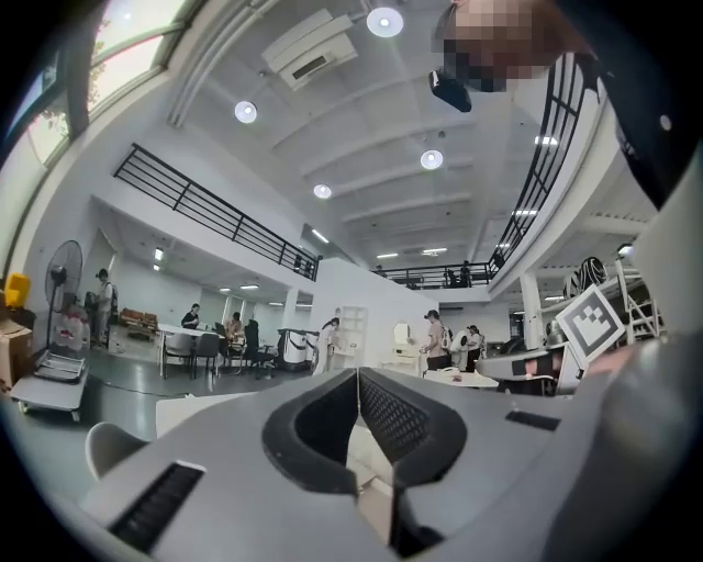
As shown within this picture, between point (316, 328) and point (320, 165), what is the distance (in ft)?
16.97

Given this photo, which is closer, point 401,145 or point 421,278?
point 401,145

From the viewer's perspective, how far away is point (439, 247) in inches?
297.96

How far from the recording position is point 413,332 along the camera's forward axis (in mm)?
3750

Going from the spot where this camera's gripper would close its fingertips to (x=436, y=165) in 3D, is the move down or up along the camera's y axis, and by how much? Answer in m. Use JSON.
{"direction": "up", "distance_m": 2.754}

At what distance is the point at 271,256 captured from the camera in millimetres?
4492

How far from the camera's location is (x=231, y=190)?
3261mm

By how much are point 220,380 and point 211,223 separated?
326.0 cm

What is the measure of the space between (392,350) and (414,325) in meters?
0.81

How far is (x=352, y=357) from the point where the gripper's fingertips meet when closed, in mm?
4544

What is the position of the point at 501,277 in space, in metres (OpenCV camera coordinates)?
(3.590, -0.137, 3.258)

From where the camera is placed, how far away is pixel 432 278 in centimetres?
586.1

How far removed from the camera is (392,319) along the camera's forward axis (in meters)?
4.05

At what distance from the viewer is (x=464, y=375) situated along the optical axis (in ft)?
4.72

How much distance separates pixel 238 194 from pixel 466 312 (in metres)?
7.60

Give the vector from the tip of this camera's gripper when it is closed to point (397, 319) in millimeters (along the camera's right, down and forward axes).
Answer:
(1068, 877, 3895)

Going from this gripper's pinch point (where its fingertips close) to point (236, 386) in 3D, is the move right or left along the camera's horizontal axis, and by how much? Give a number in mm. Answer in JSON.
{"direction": "left", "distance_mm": 1928}

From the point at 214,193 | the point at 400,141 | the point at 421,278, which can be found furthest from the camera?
the point at 421,278

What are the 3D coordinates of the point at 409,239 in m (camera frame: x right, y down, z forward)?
(2.595, -2.021, 7.442)

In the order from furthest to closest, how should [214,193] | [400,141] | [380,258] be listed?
[380,258], [400,141], [214,193]

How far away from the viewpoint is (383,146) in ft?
12.59

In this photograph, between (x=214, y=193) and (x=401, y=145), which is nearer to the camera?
(x=214, y=193)

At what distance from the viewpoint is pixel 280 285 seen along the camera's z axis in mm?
4758

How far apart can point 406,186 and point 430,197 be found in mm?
958

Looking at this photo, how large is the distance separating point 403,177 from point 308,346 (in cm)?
584.7

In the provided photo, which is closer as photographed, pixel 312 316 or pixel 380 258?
pixel 312 316

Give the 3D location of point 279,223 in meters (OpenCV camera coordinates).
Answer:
(-2.271, -1.821, 4.666)
